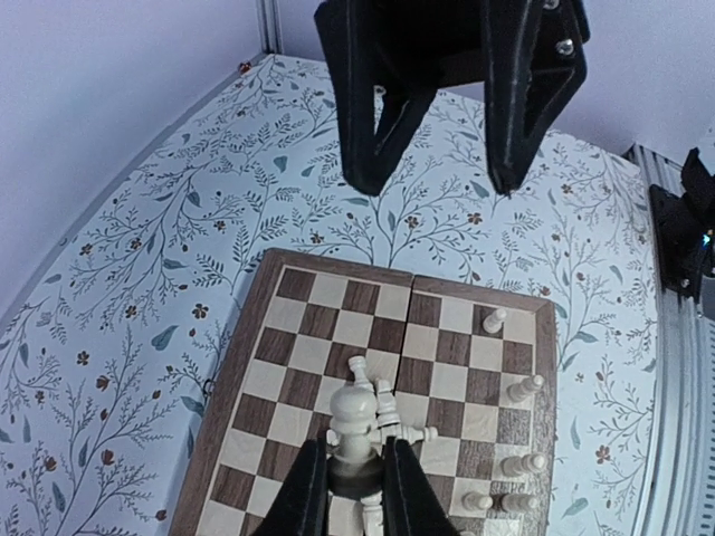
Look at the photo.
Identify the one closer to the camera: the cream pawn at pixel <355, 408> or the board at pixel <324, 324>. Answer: the cream pawn
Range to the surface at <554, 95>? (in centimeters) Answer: 10.9 centimeters
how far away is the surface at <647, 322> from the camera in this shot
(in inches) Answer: 13.7 inches
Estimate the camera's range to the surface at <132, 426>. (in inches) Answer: 11.2 inches
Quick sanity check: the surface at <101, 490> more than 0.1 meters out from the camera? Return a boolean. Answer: true
